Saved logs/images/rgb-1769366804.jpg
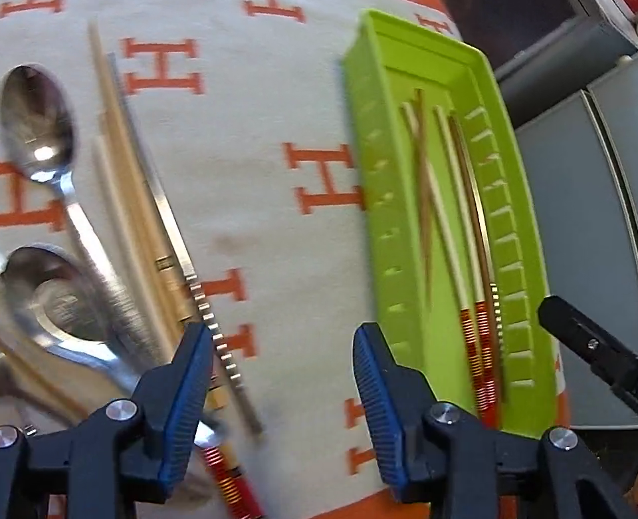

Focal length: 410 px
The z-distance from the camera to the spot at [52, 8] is 7.3 inches.
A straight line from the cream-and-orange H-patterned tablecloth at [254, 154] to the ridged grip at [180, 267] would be 3.1 inches long.
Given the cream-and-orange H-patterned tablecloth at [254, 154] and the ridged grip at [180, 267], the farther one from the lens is the cream-and-orange H-patterned tablecloth.
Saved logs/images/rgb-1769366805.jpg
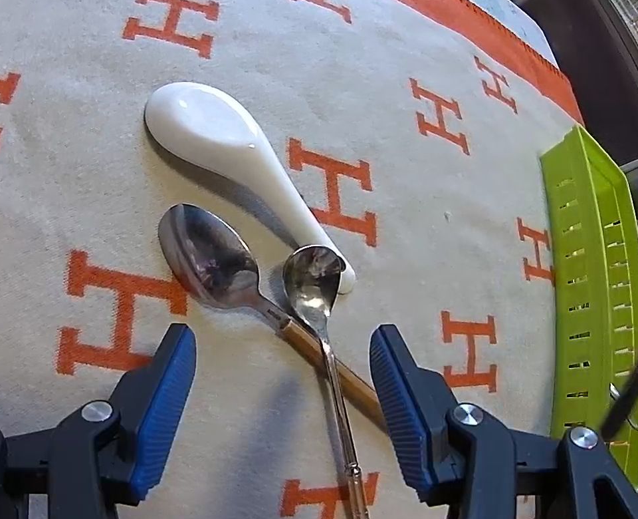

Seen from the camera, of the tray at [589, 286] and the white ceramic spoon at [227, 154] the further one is the tray.
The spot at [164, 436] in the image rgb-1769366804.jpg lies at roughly 2.9 inches from the camera.
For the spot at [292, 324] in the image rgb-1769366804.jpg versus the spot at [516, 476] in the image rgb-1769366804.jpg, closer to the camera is the spot at [516, 476] in the image rgb-1769366804.jpg.
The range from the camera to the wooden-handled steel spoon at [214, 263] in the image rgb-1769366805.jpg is 5.7 inches.
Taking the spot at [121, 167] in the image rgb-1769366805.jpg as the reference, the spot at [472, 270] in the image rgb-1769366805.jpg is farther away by 3.3 inches.
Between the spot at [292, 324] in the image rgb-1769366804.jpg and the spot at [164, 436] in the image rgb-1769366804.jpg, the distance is 5.6 inches.
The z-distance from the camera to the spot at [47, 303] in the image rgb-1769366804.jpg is 6.3 inches.
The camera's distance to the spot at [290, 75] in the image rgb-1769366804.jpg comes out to 9.8 inches.
